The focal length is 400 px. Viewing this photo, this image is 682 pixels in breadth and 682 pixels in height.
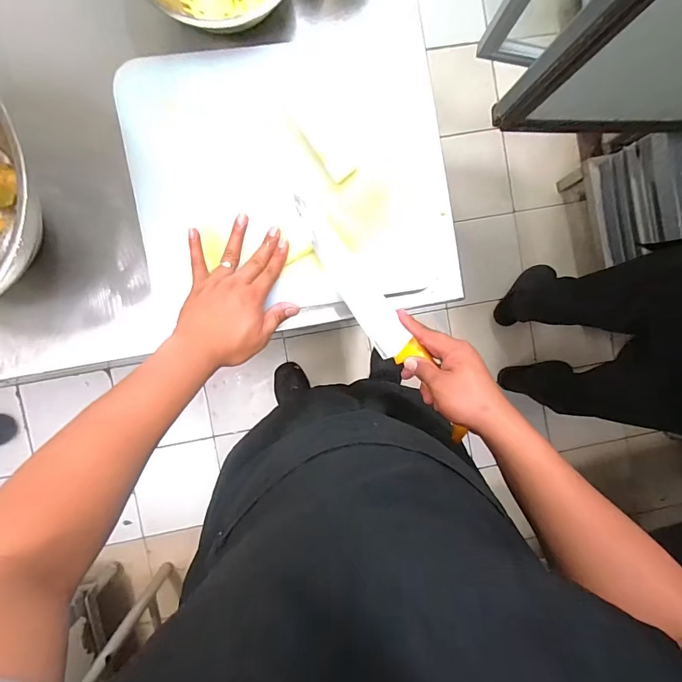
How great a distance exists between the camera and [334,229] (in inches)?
20.59

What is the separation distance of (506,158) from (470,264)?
0.374 m

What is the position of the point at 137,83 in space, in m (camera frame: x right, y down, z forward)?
(-0.252, -0.319, 0.500)

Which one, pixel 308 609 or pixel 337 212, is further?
pixel 337 212

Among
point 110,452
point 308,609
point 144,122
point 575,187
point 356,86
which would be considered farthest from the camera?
point 575,187

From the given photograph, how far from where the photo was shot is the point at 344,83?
56.0cm

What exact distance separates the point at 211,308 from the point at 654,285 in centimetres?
106.3

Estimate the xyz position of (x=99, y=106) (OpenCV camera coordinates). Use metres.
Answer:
(-0.329, -0.320, 0.552)

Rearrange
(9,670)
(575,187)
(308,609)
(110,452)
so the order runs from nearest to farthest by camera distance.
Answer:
(308,609)
(9,670)
(110,452)
(575,187)

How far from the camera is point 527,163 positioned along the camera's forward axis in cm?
137.2

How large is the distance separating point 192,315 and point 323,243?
0.190m

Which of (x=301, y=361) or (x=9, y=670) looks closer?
(x=9, y=670)

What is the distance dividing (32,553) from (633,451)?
189.3 cm

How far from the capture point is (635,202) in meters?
1.095

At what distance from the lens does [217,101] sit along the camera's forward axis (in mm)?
526

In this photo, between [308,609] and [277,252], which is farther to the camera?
[277,252]

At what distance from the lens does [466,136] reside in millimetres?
1359

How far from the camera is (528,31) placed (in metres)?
1.411

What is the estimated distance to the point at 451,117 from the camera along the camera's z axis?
1530 mm

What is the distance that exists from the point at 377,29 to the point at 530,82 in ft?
1.162

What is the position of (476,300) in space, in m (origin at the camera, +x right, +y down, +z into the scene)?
(0.509, -0.151, 1.482)

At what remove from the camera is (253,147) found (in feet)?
1.733

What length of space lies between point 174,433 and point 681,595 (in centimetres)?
136.2
